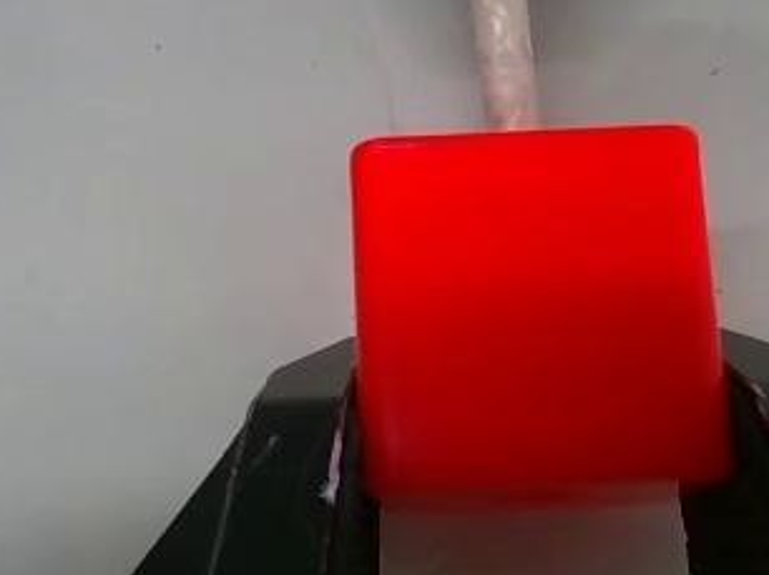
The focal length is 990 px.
the red block at [536, 307] width across (inches) ... 1.1
